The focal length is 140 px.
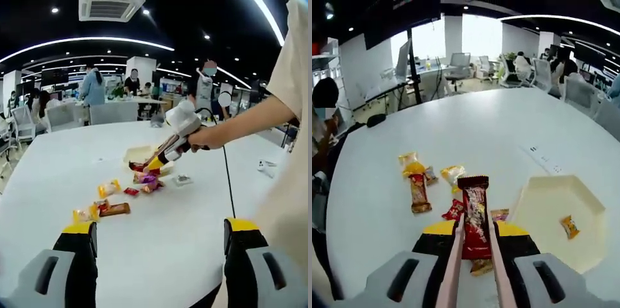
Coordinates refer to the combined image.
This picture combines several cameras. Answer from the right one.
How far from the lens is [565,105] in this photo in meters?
0.591

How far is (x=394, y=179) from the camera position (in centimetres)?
27.2

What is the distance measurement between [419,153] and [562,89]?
1808mm

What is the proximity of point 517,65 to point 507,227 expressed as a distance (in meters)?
3.414

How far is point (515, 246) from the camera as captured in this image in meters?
0.060

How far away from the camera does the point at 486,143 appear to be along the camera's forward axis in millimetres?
350

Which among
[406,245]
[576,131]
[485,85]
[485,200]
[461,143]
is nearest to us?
[485,200]

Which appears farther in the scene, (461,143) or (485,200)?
(461,143)

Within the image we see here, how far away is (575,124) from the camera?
435 millimetres

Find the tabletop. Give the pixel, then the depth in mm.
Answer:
(481,122), 429 mm

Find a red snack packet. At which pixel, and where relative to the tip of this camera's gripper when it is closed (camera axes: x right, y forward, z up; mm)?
[475, 218], offset (-12, 2, -5)

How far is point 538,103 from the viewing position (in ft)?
1.885

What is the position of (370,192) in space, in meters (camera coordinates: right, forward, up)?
(-0.221, 0.245, -0.084)

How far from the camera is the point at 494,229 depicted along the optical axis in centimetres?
8.7

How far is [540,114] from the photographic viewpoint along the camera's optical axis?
48.6 centimetres

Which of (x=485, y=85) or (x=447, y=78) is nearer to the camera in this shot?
(x=447, y=78)

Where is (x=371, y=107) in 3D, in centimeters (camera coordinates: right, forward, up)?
(-269.5, 302.1, 133.0)

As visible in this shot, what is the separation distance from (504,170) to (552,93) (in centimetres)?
190.1

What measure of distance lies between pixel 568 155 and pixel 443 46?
15.442 ft
